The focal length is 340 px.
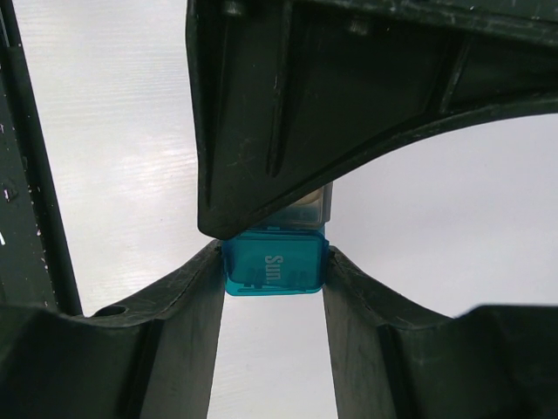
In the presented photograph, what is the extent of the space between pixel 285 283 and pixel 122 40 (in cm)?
26.3

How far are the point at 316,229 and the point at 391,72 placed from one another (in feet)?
0.198

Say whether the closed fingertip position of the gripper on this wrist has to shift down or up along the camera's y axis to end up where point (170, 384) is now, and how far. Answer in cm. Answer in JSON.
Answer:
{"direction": "down", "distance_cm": 2.1}

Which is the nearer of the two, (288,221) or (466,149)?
(288,221)

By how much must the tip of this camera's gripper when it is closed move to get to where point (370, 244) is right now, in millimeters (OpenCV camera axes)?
(94, 18, 196)

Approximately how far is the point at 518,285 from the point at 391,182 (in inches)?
7.77

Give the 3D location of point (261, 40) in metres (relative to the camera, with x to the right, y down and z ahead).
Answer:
(-0.005, -0.042, 0.086)

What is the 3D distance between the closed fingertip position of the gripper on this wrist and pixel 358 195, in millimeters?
204

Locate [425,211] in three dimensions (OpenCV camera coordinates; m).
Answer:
(0.149, 0.003, 0.348)

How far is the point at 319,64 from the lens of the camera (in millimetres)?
86

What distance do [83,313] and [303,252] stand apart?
10.96 inches

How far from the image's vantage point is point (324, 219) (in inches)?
4.85

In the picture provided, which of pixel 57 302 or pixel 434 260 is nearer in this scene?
pixel 57 302

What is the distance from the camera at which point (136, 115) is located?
0.958 ft

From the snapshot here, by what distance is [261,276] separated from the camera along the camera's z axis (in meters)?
0.129

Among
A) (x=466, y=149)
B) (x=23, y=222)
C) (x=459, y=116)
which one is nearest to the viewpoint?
(x=459, y=116)

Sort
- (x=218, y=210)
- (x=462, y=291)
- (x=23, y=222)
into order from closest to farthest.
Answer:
(x=218, y=210) < (x=23, y=222) < (x=462, y=291)

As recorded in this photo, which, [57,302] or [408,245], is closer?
[57,302]

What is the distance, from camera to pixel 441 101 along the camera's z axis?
78mm

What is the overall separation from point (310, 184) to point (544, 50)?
6.0 centimetres

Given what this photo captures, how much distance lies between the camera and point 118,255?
308 mm

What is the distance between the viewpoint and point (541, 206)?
368 millimetres

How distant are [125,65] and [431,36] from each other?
278mm

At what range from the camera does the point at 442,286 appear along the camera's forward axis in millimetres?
365

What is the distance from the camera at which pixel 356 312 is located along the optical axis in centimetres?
7.8

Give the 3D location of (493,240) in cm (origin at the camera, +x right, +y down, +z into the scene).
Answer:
(23.0, 3.4, 36.6)

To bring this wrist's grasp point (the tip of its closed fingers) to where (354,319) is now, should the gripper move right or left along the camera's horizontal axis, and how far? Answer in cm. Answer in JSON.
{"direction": "right", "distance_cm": 2.0}
